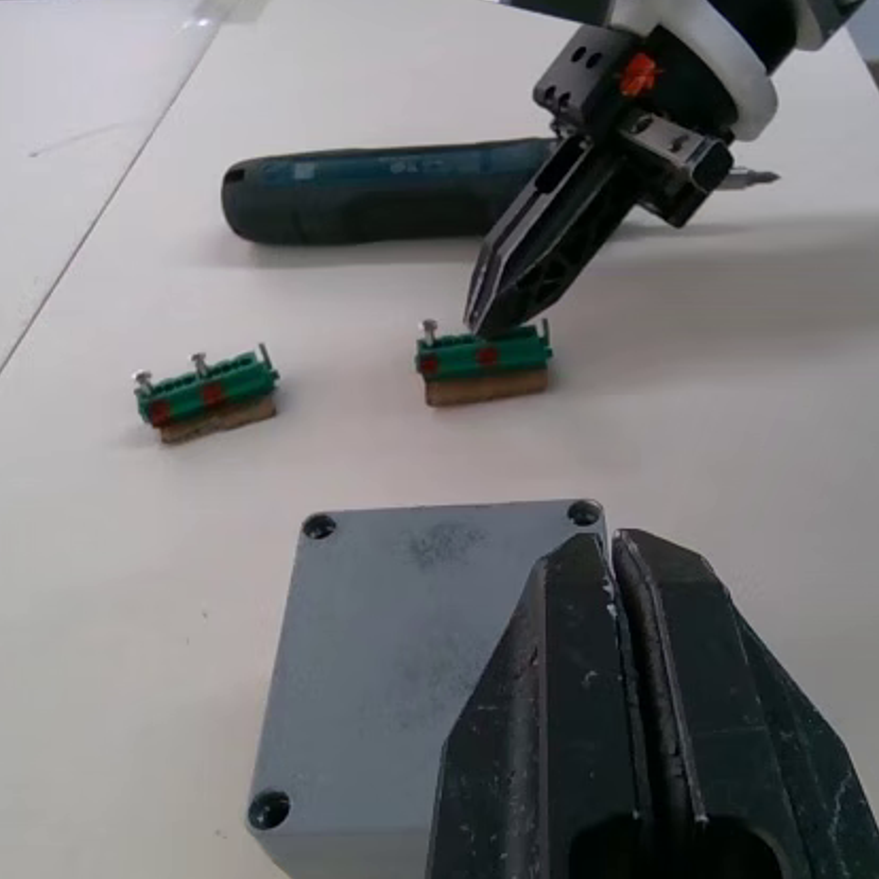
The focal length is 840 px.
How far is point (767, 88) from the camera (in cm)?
24.9
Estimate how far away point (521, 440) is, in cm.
29.2
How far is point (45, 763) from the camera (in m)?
0.227
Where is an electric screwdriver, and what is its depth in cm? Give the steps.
Pixel: (402, 187)
Endpoints: (384, 149), (390, 240)
Apparent size = √((390 - 384)² + (240 - 149)²) = 91 px
True size ≈ 3.7 cm
Distance from the camera = focal length · true size / apparent size = 840 · 3.7 / 91 = 34.2 cm
